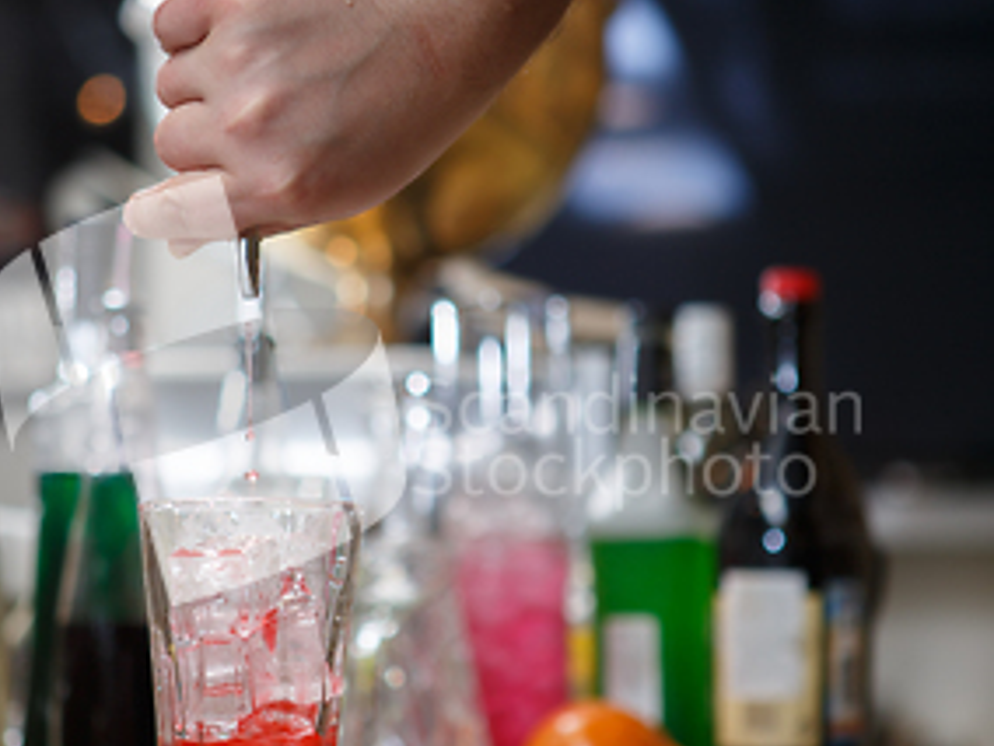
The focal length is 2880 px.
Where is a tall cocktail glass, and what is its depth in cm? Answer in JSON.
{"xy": [246, 691], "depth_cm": 108.3}
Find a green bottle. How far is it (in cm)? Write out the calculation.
Location: (652, 555)
Endpoints: (638, 309), (680, 744)
Size in the image = √((680 - 638)² + (744 - 309)²) = 437 px
True size ≈ 24.8 cm
Distance from the camera = focal length · true size / size in the image = 2880 · 24.8 / 437 = 163.4 cm
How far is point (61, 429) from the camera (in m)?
1.378
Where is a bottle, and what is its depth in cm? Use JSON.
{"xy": [89, 555], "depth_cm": 134.0}
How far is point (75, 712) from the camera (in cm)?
131.7
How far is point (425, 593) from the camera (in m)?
1.447
